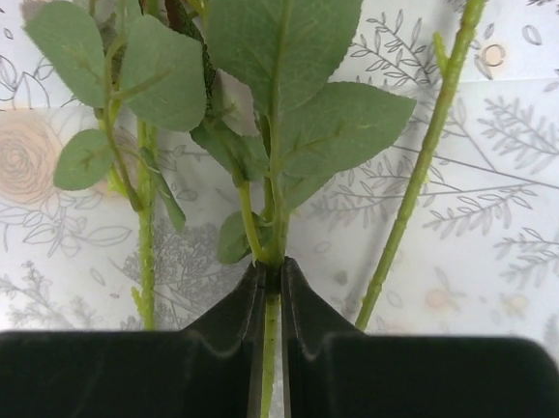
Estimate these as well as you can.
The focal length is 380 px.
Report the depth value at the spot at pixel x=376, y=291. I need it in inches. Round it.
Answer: 6
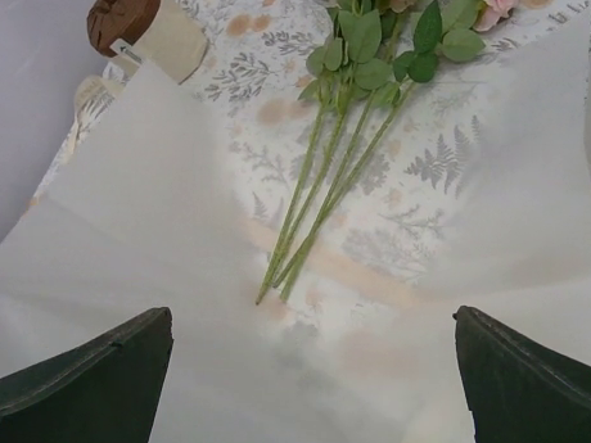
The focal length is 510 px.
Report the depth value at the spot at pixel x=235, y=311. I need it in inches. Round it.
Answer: 22
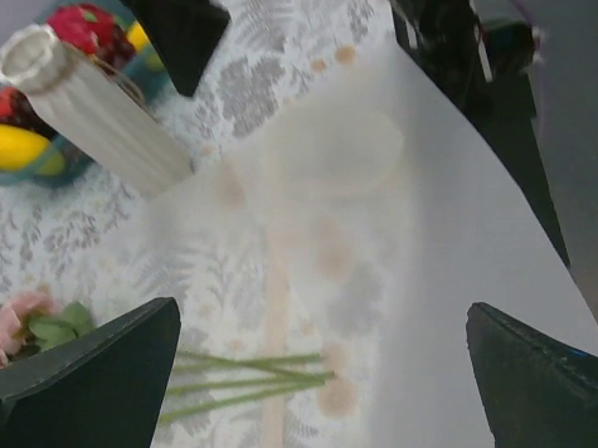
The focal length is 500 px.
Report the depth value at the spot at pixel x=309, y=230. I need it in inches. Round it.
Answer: 23
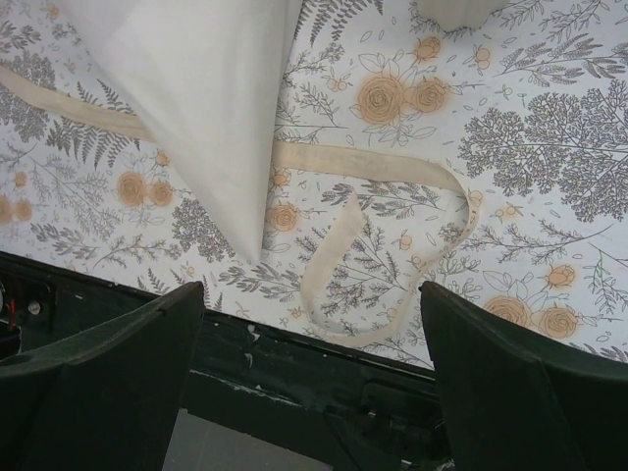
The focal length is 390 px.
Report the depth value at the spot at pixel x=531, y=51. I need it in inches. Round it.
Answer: 12
